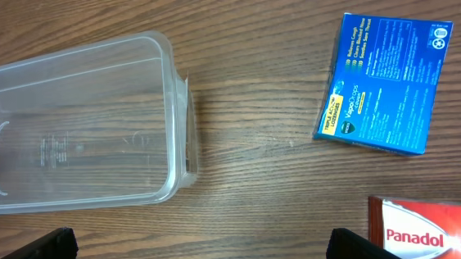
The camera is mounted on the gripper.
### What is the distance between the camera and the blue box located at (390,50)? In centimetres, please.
22.3 centimetres

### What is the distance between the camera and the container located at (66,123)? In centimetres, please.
34.0 centimetres

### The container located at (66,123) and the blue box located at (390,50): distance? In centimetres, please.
35.6 centimetres

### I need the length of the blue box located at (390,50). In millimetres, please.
113 millimetres

